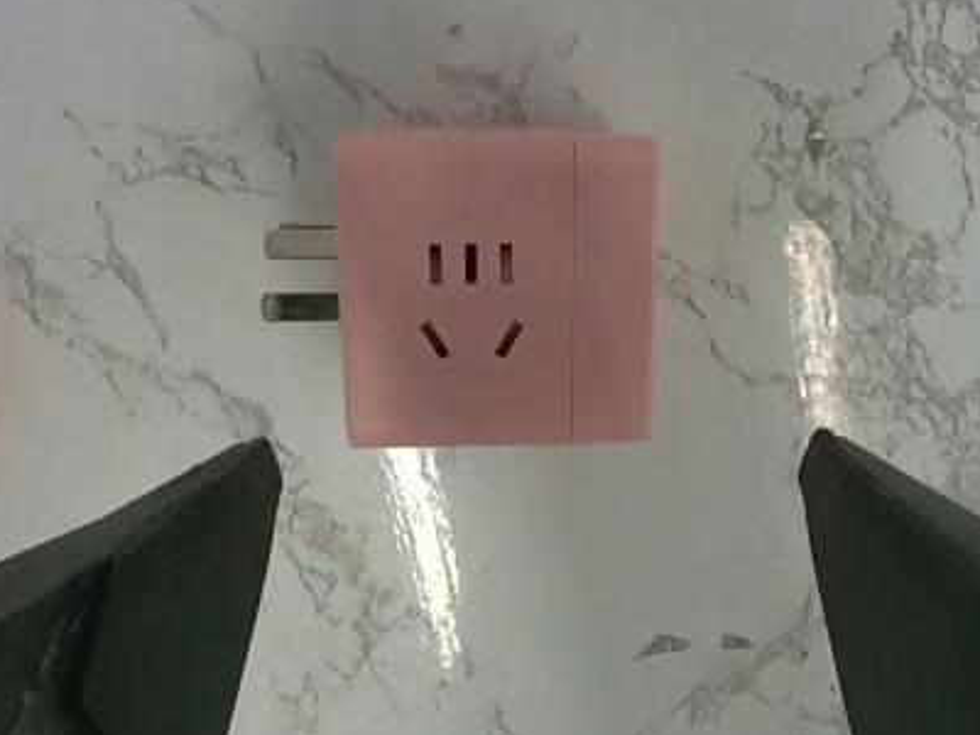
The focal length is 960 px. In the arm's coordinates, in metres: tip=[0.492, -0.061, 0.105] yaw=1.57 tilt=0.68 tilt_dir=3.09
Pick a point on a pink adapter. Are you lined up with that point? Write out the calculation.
Pink adapter: at (493, 312)
Where the gripper would land, going straight down: (532, 404)
Gap right in the picture ≈ -0.007 m
Gap up in the picture ≈ 0.018 m
Picture right, in the arm's axes = (cos(yaw), sin(yaw)) = (cos(1.57), sin(1.57)) = (0.001, 1.000)
Picture up, in the arm's axes = (-sin(yaw), cos(yaw)) = (-1.000, 0.001)
Move = gap right · picture right + gap up · picture up = -0.007 · (0.001, 1.000) + 0.018 · (-1.000, 0.001) = (-0.018, -0.007) m
Target = tip + move = (0.492, -0.061) + (-0.018, -0.007) = (0.474, -0.068) m
Distance to move = √((-0.018)² + (-0.007)²) = 0.019 m
Lined up (within 0.02 m)? 0.019 < 0.02, so yes
